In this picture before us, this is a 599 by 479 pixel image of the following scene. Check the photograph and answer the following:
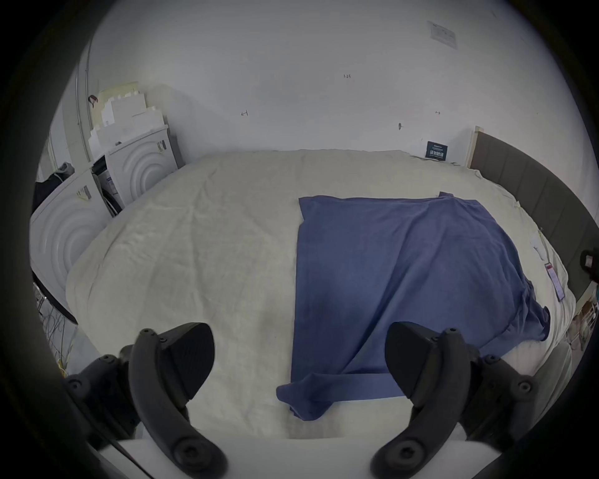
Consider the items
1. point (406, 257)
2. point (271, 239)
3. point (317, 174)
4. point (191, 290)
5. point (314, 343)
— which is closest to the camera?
point (314, 343)

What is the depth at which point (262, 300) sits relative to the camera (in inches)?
10.33

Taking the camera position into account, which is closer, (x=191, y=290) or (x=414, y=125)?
(x=191, y=290)

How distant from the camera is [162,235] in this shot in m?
0.40

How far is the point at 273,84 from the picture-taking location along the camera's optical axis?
780 millimetres

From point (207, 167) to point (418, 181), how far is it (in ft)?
3.30

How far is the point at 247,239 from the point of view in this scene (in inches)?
14.49

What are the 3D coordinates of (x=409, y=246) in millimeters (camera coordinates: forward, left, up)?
(321, -224, -13)

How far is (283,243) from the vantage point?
0.35 metres

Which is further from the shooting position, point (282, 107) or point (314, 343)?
point (282, 107)

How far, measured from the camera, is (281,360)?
0.19 m

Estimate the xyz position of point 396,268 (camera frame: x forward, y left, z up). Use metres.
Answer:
(0.288, -0.175, -0.051)

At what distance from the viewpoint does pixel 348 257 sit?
31.6 cm

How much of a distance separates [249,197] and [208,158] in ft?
2.61

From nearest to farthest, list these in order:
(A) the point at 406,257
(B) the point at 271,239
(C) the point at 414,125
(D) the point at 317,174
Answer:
1. (A) the point at 406,257
2. (B) the point at 271,239
3. (D) the point at 317,174
4. (C) the point at 414,125

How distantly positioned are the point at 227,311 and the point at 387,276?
0.27 metres

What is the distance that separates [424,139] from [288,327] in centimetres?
129.8

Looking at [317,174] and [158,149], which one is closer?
[317,174]

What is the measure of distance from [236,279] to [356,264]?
213 millimetres

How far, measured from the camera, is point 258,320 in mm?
237

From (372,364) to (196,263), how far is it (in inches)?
13.96

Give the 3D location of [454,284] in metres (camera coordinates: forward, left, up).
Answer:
(0.243, -0.289, -0.084)

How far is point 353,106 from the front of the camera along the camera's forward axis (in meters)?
0.82
